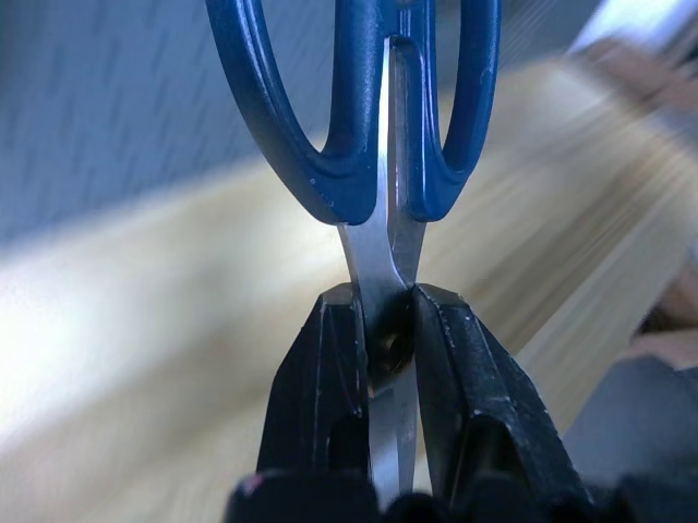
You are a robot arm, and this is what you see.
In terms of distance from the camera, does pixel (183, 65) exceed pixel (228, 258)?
no

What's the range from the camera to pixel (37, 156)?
21 cm

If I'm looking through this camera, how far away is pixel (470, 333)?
8 cm

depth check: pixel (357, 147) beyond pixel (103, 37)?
no

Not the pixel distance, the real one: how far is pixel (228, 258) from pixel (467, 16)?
22 cm

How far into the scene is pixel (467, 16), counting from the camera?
11 cm

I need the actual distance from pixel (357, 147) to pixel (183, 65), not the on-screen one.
19 cm

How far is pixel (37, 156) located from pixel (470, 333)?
24 cm

